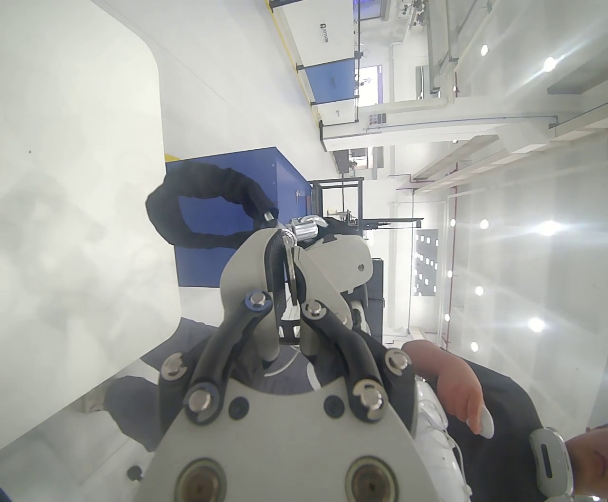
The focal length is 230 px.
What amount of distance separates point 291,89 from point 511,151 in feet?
14.160

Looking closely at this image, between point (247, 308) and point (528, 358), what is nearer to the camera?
point (247, 308)

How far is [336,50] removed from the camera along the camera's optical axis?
12.280 ft

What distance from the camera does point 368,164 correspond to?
7.431 m

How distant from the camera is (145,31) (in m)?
1.105

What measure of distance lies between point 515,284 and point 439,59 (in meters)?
5.321

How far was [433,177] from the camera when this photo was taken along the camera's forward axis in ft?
24.185

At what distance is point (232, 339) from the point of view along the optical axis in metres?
0.078

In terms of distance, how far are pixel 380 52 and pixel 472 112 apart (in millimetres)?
2757

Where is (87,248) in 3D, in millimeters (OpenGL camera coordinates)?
(-314, 3, -328)

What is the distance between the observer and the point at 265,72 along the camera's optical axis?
2.792 m

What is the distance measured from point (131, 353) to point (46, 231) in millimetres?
242

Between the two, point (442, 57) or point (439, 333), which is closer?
point (442, 57)

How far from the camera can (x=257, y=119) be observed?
256.8cm

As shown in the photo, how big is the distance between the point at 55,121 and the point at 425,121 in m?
6.379

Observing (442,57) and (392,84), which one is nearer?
(442,57)

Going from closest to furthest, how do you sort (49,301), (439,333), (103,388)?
(49,301), (103,388), (439,333)

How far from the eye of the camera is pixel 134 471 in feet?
3.229

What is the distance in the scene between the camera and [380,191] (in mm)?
7482

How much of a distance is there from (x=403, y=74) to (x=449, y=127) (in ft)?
7.550

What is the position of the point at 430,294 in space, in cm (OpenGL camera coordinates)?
(417.8, -132.8, -693.2)

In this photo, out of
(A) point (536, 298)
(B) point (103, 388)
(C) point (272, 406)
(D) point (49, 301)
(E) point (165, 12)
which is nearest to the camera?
(C) point (272, 406)

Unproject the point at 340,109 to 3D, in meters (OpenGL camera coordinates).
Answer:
(1.132, 3.518, -5.542)
